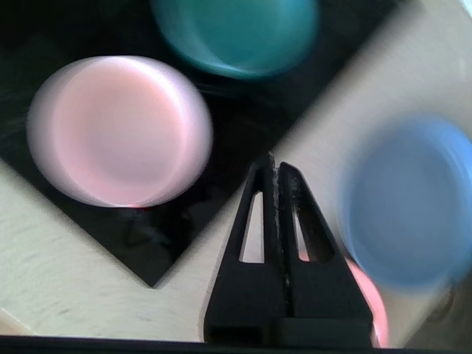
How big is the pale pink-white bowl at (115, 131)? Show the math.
Real size: about 17.2 cm
Edge pixels: (26, 131), (212, 131)
Apparent size = 212 - 26 = 186 px
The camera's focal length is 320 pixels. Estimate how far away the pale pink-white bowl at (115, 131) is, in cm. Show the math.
Depth = focal length * real size / apparent size = 320 * 17.2 / 186 = 29.6 cm
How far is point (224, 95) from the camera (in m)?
0.333
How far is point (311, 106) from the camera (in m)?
0.355
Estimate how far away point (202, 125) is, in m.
0.329
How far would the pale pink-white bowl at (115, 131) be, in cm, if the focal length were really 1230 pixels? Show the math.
Depth = focal length * real size / apparent size = 1230 * 17.2 / 186 = 113.7 cm
